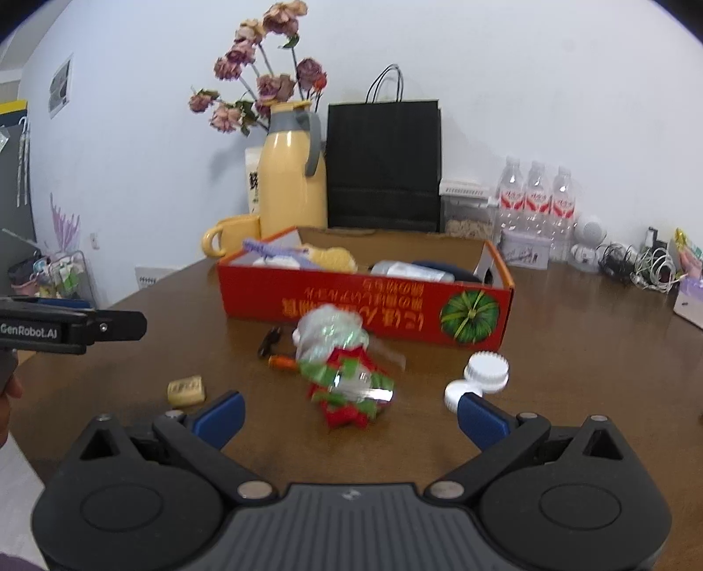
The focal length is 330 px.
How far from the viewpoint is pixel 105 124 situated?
94.7cm

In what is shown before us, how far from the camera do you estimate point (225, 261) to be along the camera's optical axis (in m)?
0.371

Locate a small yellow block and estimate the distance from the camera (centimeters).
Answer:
[187, 390], 24.1 centimeters

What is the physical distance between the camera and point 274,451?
0.679 ft

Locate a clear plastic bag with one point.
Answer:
[330,334]

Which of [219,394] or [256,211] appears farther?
[256,211]

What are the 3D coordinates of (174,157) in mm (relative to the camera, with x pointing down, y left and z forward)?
(-555, 618, 913)

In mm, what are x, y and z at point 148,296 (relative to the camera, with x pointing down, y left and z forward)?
(-34, 337, 464)

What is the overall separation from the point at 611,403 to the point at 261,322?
0.386 m

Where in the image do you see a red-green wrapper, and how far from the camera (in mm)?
(352, 391), 222 mm

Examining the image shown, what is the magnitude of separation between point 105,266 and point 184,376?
4.999 ft

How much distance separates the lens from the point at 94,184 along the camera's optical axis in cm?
111.1

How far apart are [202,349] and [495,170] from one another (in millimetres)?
701

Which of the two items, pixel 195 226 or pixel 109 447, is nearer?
pixel 109 447

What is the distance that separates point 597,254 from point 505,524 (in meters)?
0.801

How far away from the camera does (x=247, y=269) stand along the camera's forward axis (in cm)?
34.6

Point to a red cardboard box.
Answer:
[365,308]

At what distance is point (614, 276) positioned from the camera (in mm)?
566

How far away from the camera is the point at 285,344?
33.3 centimetres

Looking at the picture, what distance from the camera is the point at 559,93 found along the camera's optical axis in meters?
0.507
